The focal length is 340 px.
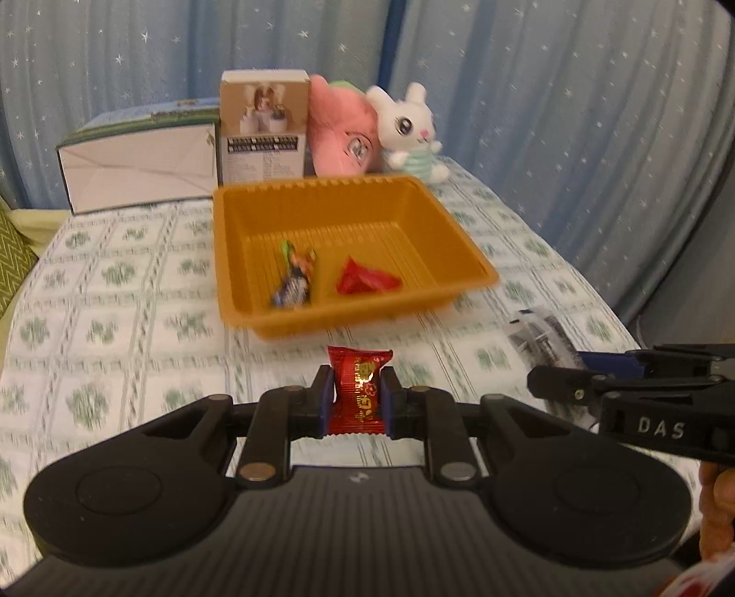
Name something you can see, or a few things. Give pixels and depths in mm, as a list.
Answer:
- red snack packet (359, 391): 139 mm
- desk (115, 285): 328 mm
- orange tray (464, 257): 371 mm

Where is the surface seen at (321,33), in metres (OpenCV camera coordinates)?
(-0.078, -0.547, 0.575)

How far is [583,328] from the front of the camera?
0.388 meters

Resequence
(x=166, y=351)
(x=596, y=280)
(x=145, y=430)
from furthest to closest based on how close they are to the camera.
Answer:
(x=596, y=280)
(x=166, y=351)
(x=145, y=430)

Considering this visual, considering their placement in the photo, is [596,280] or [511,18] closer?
[511,18]

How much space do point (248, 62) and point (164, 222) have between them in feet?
1.519

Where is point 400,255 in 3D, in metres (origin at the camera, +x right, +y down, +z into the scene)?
(0.054, -0.045, 0.434)

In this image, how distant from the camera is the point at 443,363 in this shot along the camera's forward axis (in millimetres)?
326

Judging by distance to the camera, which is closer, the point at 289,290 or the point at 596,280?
the point at 289,290

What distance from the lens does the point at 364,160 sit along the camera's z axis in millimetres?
540

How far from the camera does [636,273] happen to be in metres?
0.943

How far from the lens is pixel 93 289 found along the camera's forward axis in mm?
316

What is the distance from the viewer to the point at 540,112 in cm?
71.4

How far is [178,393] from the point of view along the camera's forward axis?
0.259 metres

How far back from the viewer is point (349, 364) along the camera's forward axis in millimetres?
147

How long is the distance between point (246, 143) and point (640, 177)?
1.143 meters

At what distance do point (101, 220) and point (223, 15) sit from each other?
0.545 meters

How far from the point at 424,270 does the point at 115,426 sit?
1.237 feet
